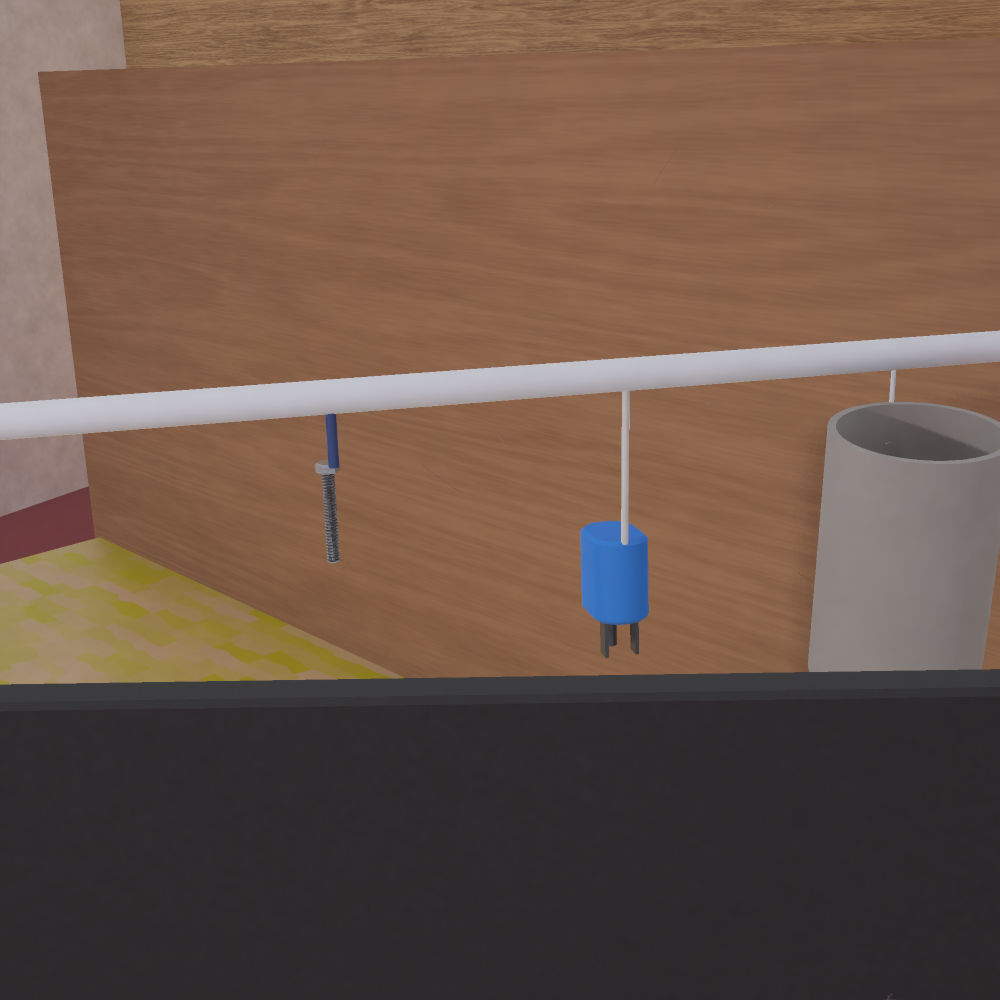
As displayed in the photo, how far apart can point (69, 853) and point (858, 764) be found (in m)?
0.12

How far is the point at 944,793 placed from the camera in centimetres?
19.7

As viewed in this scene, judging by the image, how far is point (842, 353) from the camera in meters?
0.51

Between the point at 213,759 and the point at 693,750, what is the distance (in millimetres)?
71

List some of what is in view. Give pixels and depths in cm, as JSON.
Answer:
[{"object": "bolt", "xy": [330, 509], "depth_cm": 48.3}, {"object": "mug", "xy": [906, 539], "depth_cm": 47.5}]

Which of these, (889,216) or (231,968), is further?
(889,216)

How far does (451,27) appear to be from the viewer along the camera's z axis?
11.263 ft

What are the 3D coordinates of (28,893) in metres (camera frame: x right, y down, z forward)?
(-0.073, 0.061, 0.204)

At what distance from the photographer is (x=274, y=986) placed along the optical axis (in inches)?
8.23

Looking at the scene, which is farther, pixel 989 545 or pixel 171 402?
pixel 989 545

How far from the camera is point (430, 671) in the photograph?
3.753 feet

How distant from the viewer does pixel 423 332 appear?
1047mm

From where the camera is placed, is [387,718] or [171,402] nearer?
[387,718]

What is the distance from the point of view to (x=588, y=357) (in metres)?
0.93

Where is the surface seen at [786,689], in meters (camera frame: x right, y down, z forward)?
(0.042, 0.028, 0.194)

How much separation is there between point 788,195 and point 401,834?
650 mm

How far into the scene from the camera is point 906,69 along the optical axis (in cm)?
71.0

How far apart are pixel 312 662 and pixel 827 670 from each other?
0.76m
